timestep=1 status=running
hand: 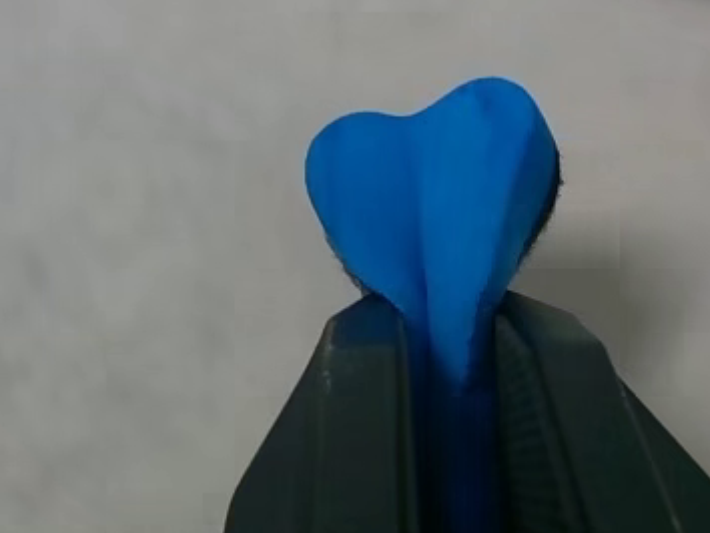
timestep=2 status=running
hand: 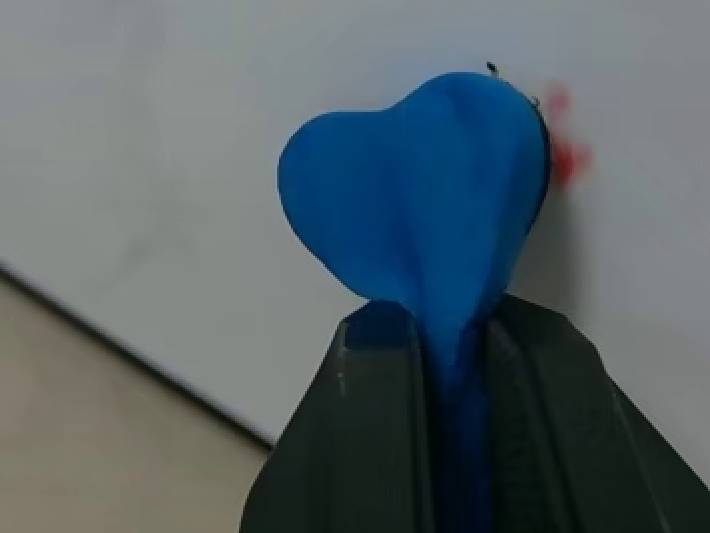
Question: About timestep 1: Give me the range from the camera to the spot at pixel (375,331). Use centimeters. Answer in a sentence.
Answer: The spot at pixel (375,331) appears at a camera distance of 8.2 cm.

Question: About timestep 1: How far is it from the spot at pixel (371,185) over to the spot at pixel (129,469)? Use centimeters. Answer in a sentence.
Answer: distance from the spot at pixel (371,185) to the spot at pixel (129,469) is roughly 7.2 cm

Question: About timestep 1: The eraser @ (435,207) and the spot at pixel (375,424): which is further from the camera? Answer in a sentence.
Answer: Between the eraser @ (435,207) and the spot at pixel (375,424), the greater distance from the camera belongs to the eraser @ (435,207).

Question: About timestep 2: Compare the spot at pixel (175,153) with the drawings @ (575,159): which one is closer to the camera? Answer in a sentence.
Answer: The nearer to the camera, of the spot at pixel (175,153) and the drawings @ (575,159), is the drawings @ (575,159).

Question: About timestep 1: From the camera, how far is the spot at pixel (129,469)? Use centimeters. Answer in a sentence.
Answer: The range from the camera to the spot at pixel (129,469) is 13.7 cm.

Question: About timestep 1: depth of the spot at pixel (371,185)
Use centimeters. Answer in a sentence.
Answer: Along the camera's viewing axis, the spot at pixel (371,185) is 9.9 cm out.

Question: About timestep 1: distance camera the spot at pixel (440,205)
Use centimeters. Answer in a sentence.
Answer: The depth of the spot at pixel (440,205) is 9.5 cm.

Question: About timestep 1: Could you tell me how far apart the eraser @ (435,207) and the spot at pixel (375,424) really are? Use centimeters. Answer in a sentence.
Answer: distance from the eraser @ (435,207) to the spot at pixel (375,424) is roughly 3.5 cm

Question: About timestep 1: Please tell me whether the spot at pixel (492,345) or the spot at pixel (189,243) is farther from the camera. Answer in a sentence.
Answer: From the camera's viewpoint, the farther of the spot at pixel (492,345) and the spot at pixel (189,243) is the spot at pixel (189,243).

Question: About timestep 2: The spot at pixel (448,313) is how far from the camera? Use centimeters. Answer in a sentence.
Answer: The image puts the spot at pixel (448,313) at a depth of 8.9 cm.

